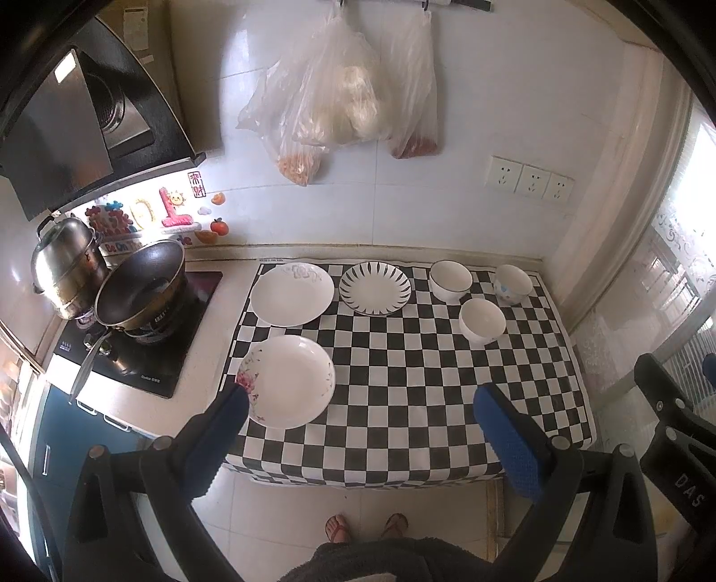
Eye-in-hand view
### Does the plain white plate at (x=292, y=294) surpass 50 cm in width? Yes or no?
No

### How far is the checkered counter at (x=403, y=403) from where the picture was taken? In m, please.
0.452 m

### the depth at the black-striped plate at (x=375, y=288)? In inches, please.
24.6 in

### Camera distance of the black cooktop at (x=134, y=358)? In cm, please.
47.1 cm

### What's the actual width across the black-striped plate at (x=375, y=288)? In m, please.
0.163 m

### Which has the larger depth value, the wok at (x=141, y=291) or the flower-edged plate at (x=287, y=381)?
The wok

